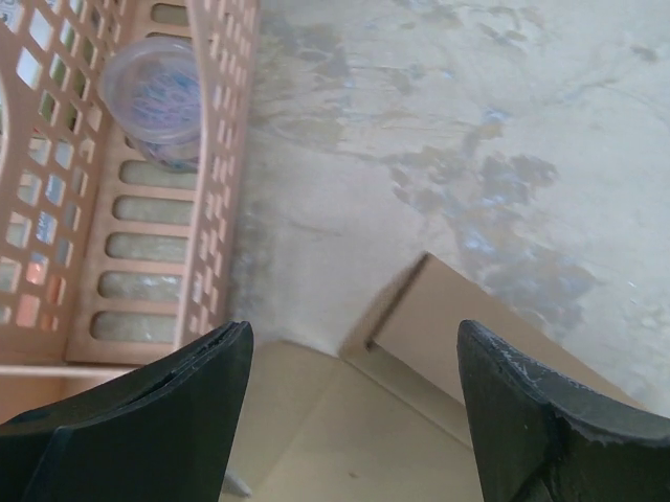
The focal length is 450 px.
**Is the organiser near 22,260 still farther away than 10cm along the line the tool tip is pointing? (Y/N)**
N

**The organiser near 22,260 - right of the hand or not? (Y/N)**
N

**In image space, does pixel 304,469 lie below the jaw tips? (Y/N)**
Y.

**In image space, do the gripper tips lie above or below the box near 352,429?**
The gripper tips appear above the box near 352,429 in the frame.

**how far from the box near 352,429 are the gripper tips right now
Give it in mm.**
Close to 143mm.

